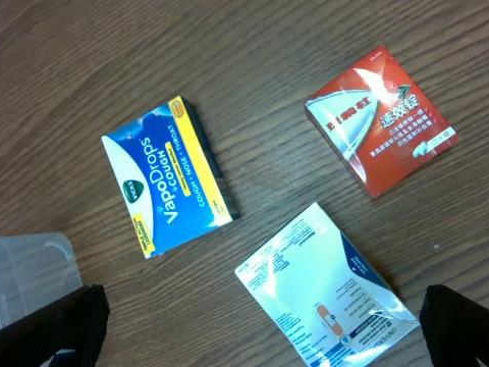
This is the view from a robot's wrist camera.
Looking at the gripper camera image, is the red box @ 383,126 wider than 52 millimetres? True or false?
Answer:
True.
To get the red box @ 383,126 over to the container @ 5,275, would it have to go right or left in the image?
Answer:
Left.
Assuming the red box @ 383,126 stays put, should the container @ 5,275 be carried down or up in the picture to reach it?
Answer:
Up.
